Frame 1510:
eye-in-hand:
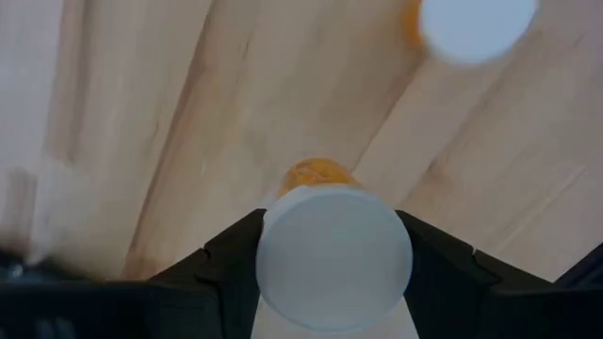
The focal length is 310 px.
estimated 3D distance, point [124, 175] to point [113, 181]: 1.3cm
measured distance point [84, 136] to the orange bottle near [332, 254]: 23.2cm
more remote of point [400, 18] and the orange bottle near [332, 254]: point [400, 18]
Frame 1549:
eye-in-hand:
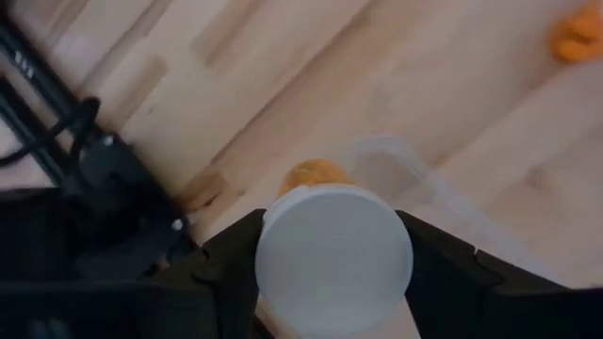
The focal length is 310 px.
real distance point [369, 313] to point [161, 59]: 28.4cm
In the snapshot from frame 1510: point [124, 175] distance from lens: 23.9cm
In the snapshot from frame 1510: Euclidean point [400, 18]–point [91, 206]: 27.4cm
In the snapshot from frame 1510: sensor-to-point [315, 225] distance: 7.9cm
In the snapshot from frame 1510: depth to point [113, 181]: 24.2cm
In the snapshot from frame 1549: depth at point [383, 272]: 8.3cm
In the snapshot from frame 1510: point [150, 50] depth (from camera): 19.8cm
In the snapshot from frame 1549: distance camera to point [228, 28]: 26.2cm
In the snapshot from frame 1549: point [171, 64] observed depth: 27.8cm
